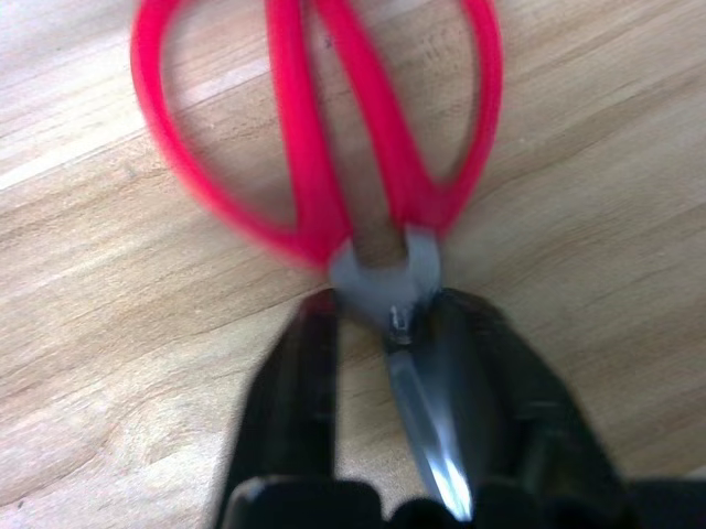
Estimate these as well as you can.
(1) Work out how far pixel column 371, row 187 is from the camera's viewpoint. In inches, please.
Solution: 4.4 in.
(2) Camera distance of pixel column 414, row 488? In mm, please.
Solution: 106 mm.
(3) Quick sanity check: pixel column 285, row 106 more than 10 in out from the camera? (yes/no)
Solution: No.
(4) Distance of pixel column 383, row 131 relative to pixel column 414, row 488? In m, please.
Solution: 0.088 m.
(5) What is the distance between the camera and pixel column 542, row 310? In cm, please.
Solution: 11.0 cm.
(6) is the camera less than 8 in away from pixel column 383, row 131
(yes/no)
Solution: Yes.
